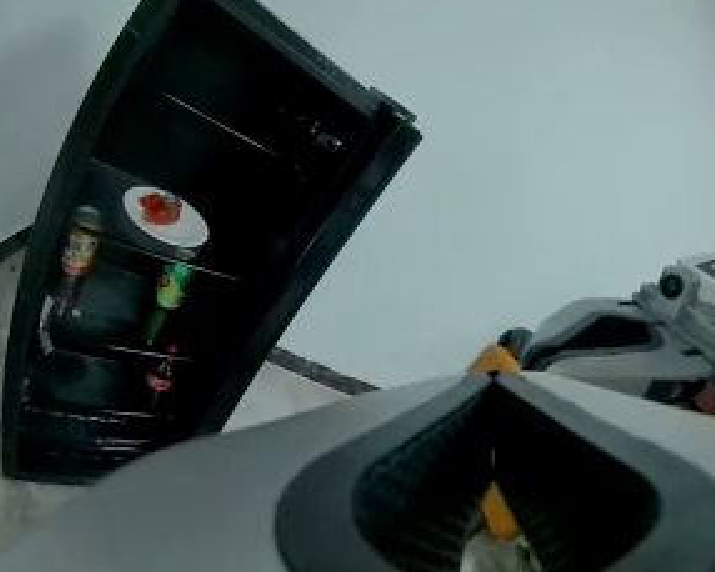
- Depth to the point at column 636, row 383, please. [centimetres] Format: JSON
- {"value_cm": 16}
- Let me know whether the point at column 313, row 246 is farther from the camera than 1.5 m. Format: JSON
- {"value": false}
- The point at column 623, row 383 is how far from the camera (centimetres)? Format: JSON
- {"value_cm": 16}
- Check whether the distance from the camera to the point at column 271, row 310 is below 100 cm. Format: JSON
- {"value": true}
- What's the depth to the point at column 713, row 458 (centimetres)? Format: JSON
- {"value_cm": 5}
